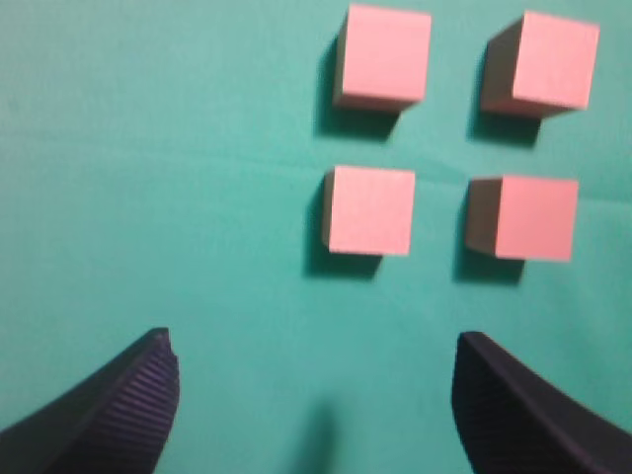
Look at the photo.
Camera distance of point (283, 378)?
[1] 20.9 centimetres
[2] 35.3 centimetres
1
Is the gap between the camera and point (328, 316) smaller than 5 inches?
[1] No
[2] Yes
1
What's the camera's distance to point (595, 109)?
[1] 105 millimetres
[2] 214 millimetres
2
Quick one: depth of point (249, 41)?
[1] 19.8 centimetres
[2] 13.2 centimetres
1
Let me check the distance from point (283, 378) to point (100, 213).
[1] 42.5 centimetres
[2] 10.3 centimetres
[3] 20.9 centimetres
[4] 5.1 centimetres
2
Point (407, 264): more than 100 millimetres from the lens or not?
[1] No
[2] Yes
2
